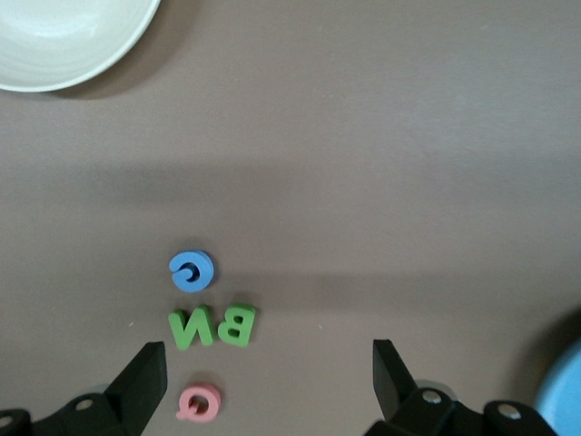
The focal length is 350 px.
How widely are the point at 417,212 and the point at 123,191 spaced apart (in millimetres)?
217

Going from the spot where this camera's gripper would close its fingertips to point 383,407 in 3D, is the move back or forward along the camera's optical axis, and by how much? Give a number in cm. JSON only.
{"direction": "back", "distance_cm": 3.3}

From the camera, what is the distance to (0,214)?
27.2 centimetres

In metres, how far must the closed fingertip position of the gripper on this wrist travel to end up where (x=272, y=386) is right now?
0.14

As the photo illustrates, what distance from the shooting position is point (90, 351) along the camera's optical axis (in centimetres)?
29.0

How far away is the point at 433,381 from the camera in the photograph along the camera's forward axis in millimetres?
276

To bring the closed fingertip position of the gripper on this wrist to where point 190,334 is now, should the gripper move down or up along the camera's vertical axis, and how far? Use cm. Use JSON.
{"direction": "down", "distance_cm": 3.0}

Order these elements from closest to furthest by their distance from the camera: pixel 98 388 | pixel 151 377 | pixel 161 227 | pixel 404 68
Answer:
pixel 151 377, pixel 404 68, pixel 161 227, pixel 98 388

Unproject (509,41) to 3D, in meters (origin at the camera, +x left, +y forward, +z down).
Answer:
(-0.142, 0.228, -0.117)

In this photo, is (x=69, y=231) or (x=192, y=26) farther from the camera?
(x=69, y=231)

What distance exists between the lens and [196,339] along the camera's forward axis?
0.28 meters

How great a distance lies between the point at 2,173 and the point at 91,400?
0.800 ft

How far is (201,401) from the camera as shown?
291 millimetres

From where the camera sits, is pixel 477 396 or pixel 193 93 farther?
pixel 477 396

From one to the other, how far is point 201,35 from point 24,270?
23.0 cm

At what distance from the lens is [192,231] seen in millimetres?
265

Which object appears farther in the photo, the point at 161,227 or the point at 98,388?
the point at 98,388

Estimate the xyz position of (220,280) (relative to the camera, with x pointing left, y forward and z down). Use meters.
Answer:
(0.056, 0.271, 0.047)

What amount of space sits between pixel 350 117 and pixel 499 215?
127 millimetres

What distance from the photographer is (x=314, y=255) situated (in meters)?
0.26

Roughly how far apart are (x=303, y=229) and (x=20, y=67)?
0.724 feet

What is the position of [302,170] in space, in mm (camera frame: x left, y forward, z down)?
(-7, 252, -35)

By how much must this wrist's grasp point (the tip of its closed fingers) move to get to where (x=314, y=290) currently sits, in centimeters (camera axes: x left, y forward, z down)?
(-2.8, 10.4, -0.6)

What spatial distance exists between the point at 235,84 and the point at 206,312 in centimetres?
17.1

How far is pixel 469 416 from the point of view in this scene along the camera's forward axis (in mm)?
102

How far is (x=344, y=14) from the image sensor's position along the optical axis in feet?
0.76

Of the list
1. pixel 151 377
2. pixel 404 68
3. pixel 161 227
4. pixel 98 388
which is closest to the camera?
pixel 151 377
